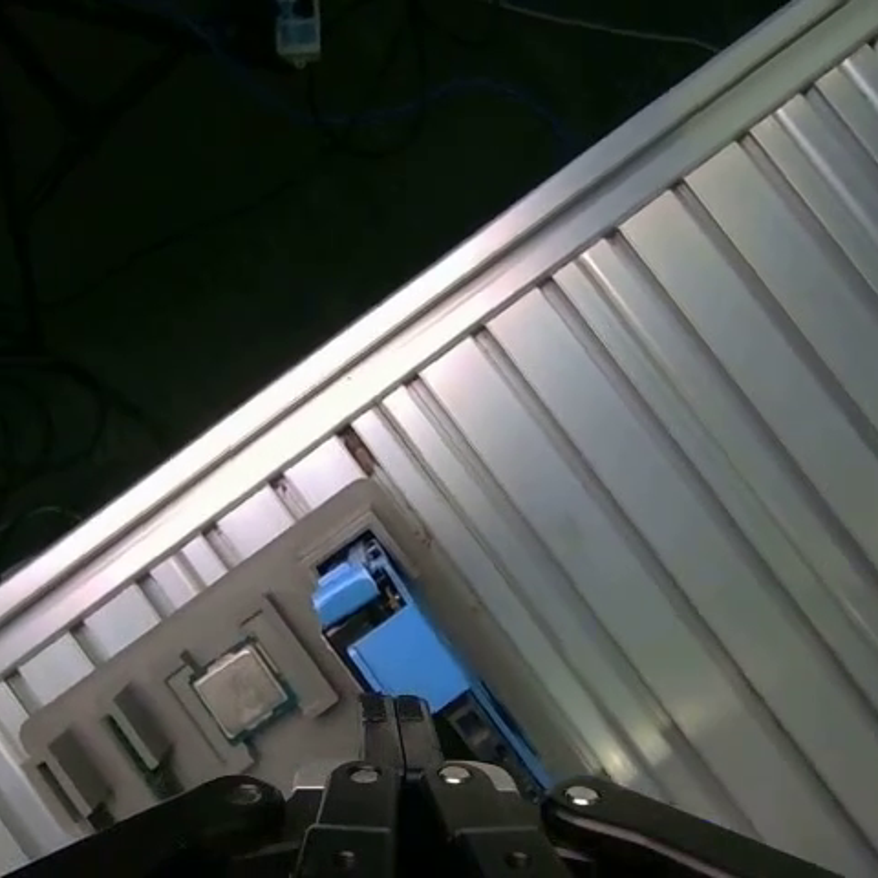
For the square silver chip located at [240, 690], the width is 3.4 cm.
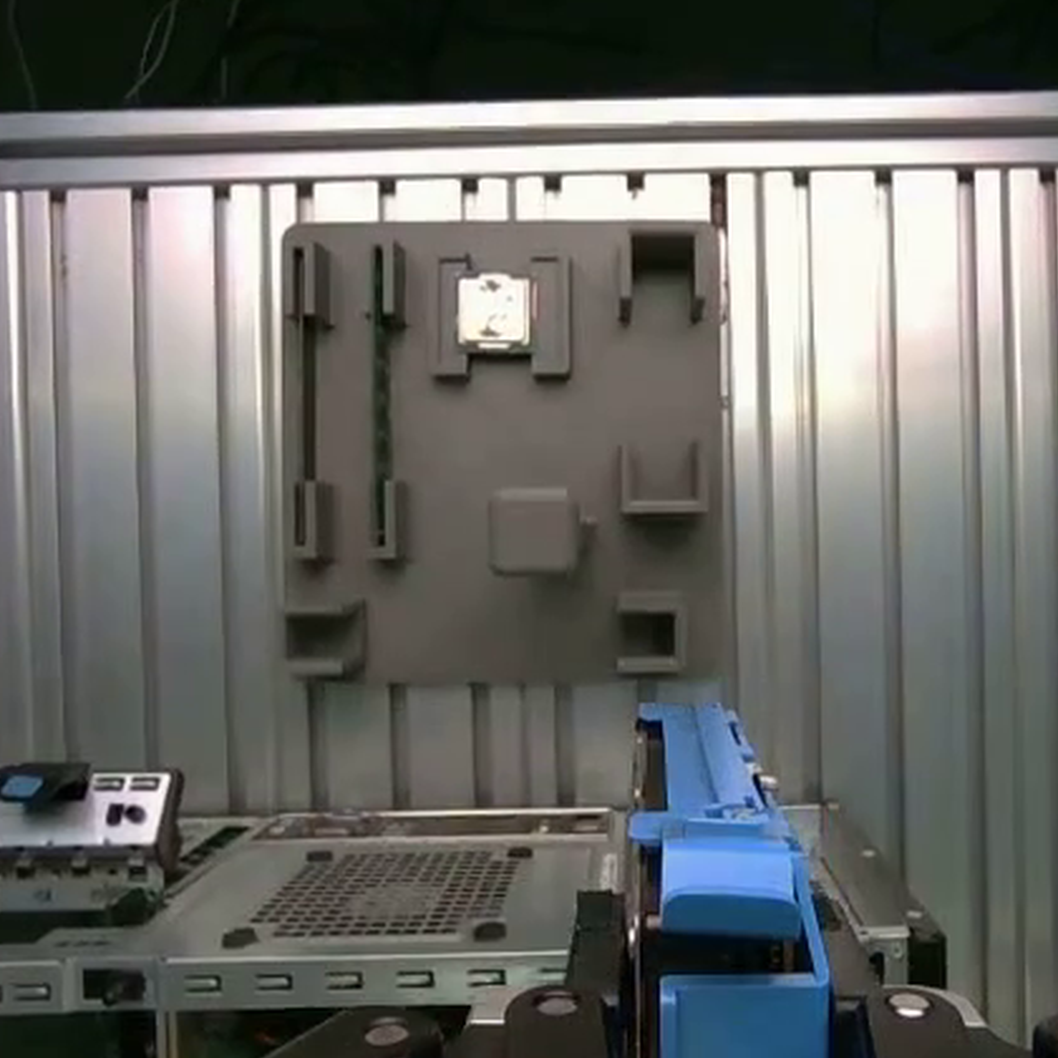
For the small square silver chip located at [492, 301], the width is 3.4 cm.
